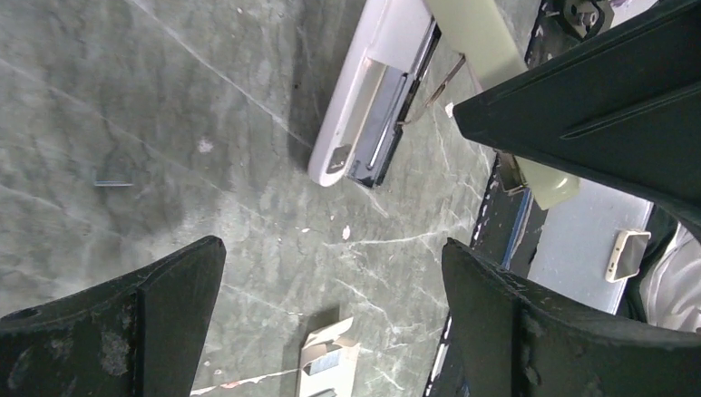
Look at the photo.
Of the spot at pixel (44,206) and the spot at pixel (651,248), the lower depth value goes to the spot at pixel (44,206).
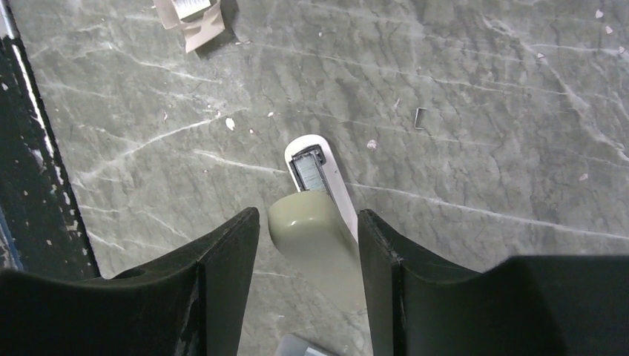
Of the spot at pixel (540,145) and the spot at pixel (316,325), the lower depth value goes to the spot at pixel (540,145).
